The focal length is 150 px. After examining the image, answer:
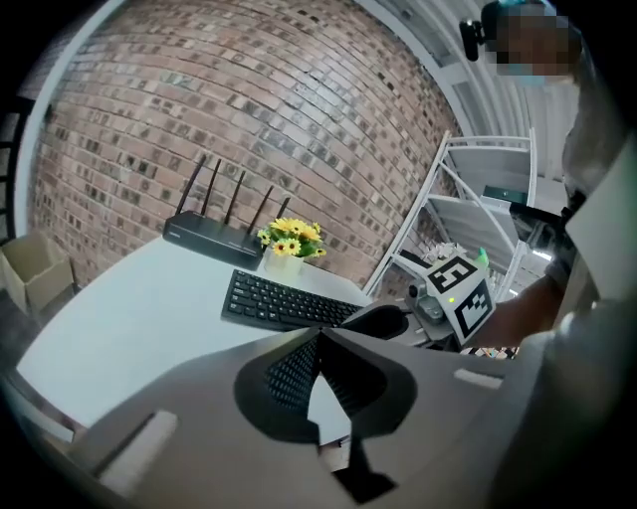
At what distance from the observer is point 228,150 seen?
0.42 meters

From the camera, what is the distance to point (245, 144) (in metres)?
0.44

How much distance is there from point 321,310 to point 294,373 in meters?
0.26

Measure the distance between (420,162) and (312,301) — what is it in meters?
1.01

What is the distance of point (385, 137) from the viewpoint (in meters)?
0.60

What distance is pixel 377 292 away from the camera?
38.85 inches

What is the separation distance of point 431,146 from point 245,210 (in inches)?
46.16

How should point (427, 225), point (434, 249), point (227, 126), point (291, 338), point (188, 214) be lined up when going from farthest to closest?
point (427, 225)
point (434, 249)
point (227, 126)
point (188, 214)
point (291, 338)

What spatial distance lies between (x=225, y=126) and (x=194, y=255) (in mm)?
470

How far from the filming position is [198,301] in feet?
0.61

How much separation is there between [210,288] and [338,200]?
1.922ft

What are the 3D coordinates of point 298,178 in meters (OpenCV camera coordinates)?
(-0.074, -0.293, 0.551)

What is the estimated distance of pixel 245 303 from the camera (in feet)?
0.70

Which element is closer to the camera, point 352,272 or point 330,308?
point 330,308

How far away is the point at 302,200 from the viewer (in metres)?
0.59

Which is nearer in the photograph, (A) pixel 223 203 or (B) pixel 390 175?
(A) pixel 223 203

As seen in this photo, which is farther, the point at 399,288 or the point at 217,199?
the point at 399,288

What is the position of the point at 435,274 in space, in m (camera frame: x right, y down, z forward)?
(0.156, 0.029, 0.168)

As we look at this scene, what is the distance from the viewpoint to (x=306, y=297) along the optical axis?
0.33 metres

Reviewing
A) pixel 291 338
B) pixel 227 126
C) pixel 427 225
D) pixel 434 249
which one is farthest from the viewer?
pixel 427 225

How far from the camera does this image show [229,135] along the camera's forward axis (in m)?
0.40

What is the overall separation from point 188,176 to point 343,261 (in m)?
0.77

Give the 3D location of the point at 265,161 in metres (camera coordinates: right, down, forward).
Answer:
(-0.190, -0.336, 0.486)
